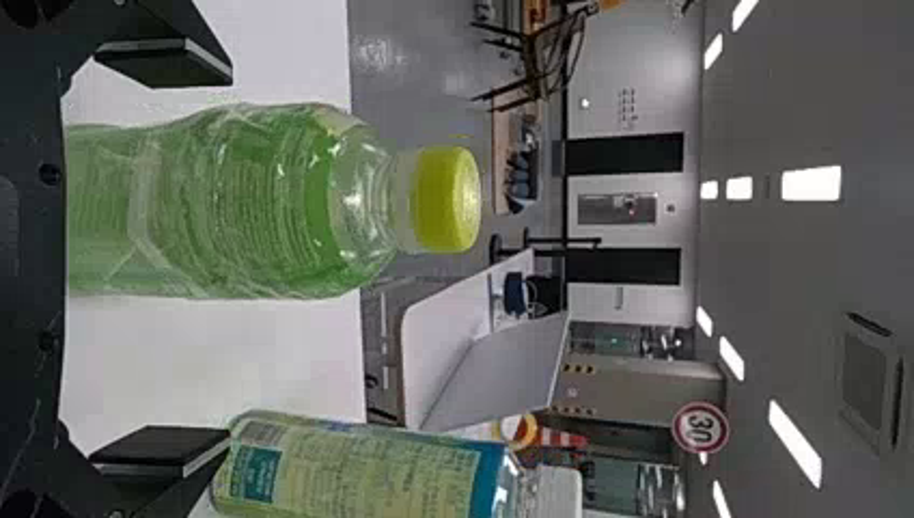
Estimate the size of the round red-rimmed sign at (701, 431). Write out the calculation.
Actual size ≈ 45.5 cm
Endpoints: (701, 402), (701, 452)
Size in pixels = 452 − 402 = 50 px
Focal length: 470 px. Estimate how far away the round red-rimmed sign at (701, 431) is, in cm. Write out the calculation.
Distance from the camera = focal length × actual size ÷ size in pixels = 470 × 45.5 ÷ 50 = 427.7 cm
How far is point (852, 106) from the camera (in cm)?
352.8
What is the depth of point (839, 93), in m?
3.739
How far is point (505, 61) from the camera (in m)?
4.715
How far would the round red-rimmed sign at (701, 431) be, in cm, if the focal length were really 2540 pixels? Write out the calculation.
Distance from the camera = focal length × actual size ÷ size in pixels = 2540 × 45.5 ÷ 50 = 2311.4 cm
